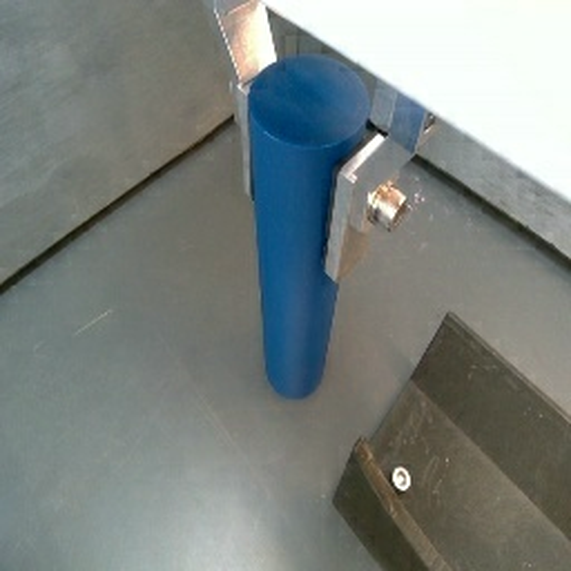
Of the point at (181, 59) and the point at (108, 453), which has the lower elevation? the point at (108, 453)
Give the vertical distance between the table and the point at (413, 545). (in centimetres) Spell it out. six centimetres
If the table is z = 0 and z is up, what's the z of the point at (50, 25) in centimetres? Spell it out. nine centimetres
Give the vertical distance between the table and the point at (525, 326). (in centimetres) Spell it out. zero centimetres
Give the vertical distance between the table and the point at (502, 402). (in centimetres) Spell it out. three centimetres
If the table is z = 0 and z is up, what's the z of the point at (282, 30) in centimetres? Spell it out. four centimetres
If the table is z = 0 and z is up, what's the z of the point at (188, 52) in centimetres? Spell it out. five centimetres
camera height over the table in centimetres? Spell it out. twenty-two centimetres
